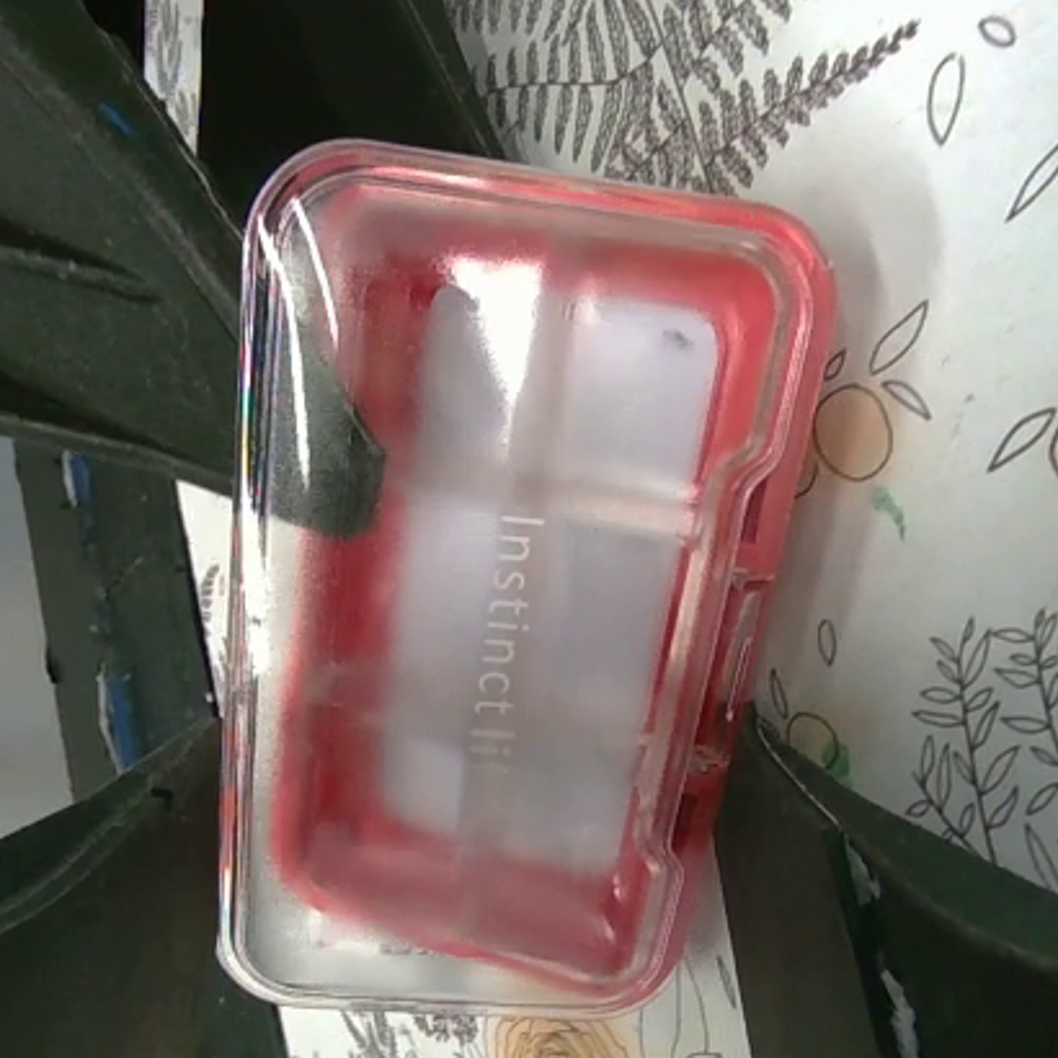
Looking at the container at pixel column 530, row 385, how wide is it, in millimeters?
67 mm
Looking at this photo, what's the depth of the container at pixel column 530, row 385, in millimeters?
120 mm
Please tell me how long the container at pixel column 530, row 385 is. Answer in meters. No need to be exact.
0.11 m
